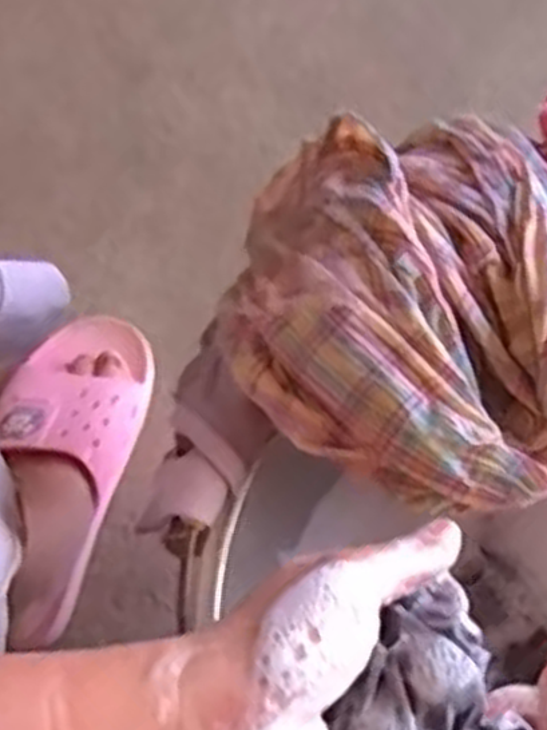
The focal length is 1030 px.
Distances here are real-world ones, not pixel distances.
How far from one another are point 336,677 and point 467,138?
0.259m

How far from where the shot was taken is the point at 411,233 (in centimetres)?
42.4

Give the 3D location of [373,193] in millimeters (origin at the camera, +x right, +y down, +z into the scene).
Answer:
(43, -71, 446)

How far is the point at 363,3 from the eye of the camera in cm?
89.7

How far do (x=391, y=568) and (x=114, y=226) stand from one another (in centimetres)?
55.2

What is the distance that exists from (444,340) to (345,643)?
0.136 meters

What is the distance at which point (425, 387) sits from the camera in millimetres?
401

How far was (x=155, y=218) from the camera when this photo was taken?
2.782ft

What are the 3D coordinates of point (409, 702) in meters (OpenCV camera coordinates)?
(0.046, 0.116, 0.340)

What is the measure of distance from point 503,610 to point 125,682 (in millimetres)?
297

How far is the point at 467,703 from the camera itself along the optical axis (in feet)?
1.128

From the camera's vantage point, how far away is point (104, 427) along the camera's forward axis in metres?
0.722

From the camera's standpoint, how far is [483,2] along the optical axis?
890mm

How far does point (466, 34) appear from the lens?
0.878 meters

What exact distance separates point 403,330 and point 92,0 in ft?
2.087

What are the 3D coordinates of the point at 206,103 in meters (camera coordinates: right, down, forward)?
(-0.051, -0.206, 0.883)

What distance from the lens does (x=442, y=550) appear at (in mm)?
370

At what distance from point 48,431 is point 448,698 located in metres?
0.436
